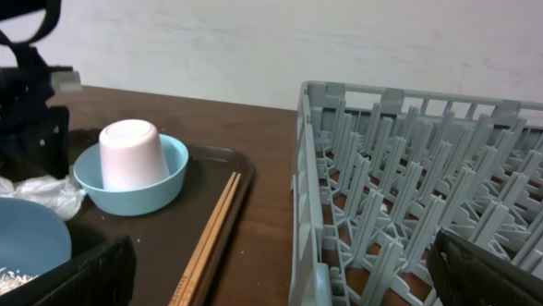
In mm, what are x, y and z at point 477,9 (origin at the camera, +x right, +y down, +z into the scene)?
(343, -238, 484)

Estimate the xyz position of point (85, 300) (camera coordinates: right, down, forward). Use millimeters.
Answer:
(-46, 36, 74)

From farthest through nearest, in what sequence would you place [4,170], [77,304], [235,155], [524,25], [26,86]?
[524,25], [235,155], [4,170], [26,86], [77,304]

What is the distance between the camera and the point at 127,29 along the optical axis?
0.583 meters

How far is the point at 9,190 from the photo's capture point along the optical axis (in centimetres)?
32.1

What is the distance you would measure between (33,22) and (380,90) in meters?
0.686

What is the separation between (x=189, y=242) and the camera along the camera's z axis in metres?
0.304

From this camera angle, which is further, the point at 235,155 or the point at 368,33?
the point at 368,33

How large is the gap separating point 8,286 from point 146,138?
162 mm

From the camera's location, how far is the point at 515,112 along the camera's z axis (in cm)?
44.5

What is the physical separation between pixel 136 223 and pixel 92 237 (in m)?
0.041

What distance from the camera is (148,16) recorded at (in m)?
0.565

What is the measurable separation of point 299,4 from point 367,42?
5.45 inches

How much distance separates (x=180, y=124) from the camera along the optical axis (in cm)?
52.9

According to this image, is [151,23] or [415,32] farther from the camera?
[151,23]

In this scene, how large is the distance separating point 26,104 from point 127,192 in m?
0.118

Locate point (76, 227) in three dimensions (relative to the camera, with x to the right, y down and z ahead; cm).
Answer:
(-20.0, 7.7, 30.9)

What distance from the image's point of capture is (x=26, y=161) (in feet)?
0.905

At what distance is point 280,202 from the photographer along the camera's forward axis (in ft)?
1.216

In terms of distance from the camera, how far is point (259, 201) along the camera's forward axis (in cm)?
36.9

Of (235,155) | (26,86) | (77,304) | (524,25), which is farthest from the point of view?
(524,25)

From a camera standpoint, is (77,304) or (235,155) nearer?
(77,304)

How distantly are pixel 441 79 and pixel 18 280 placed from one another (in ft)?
2.133
